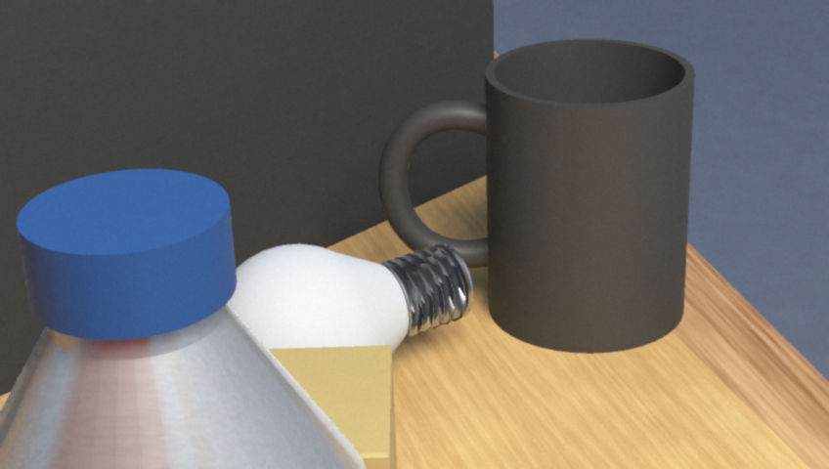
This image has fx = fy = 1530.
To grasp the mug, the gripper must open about 4.0 inches.
